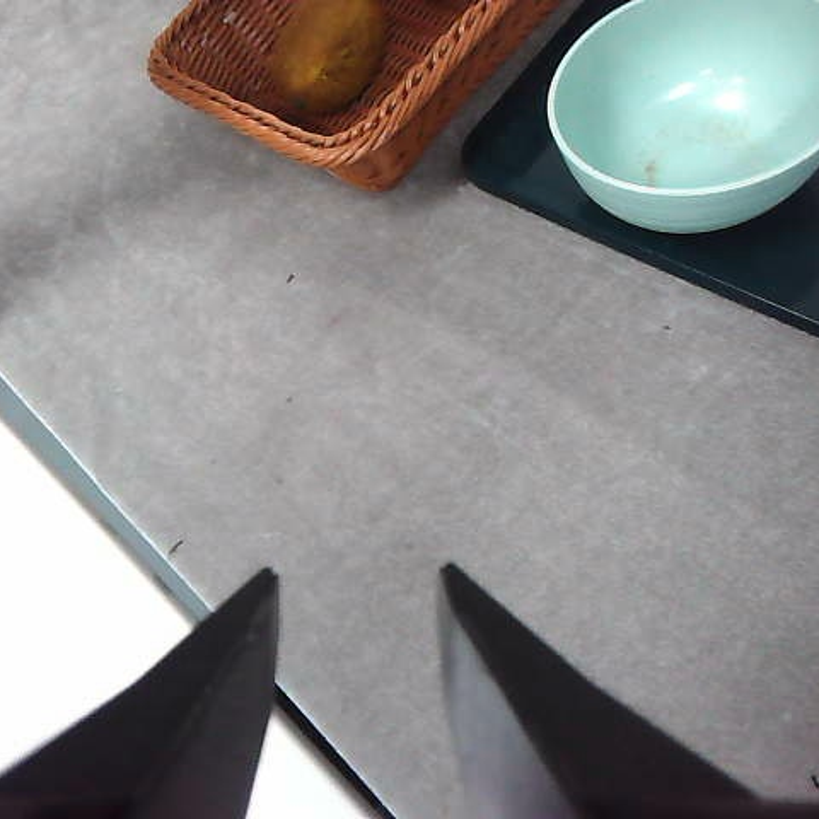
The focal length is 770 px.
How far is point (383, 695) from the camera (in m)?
0.31
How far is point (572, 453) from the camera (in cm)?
32.6
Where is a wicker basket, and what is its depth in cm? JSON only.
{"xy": [394, 128], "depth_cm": 36.9}
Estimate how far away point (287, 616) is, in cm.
33.8
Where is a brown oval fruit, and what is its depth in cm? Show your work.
Position in the image: (328, 50)
Opposite edges: (272, 58), (381, 58)
Span in the image = 381 - 272 = 109 px
Real span ≈ 6.1 cm
Depth = focal length · real span / span in the image = 770 · 6.1 / 109 = 43.1 cm
